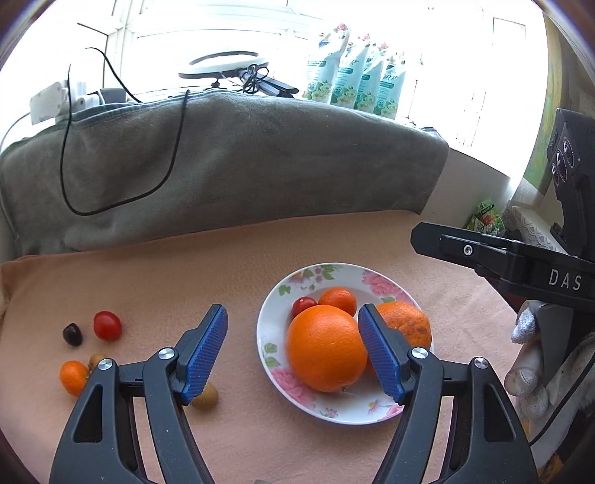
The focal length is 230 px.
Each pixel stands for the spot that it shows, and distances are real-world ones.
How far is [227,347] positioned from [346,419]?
0.418 feet

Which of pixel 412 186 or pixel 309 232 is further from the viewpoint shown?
pixel 412 186

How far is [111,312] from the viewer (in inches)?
7.02

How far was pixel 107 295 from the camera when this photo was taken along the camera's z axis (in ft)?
0.684

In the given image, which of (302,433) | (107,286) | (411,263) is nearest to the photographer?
(302,433)

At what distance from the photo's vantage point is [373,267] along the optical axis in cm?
31.7

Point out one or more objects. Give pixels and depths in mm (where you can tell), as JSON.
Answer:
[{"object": "red tomato", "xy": [107, 326], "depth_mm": 164}, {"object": "black cable", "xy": [61, 171]}, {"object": "grey blanket", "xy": [242, 160], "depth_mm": 251}, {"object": "flowered white plate", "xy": [335, 269], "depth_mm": 264}, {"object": "brown fruit", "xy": [205, 397]}, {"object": "cherry tomato", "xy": [303, 306]}]

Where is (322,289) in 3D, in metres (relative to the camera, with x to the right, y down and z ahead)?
(0.032, 0.047, 0.253)

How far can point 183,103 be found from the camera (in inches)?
7.98

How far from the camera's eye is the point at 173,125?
205 mm

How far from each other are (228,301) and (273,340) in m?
0.077

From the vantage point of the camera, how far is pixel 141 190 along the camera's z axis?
227 mm

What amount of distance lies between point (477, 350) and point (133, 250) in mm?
495

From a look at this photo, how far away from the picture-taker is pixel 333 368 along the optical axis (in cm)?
14.6

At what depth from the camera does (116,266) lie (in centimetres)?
24.2

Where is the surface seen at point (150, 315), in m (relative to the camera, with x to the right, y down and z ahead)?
(-0.156, 0.074, 0.207)

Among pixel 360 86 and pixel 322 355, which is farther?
pixel 360 86

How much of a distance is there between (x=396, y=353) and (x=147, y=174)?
28.7 centimetres
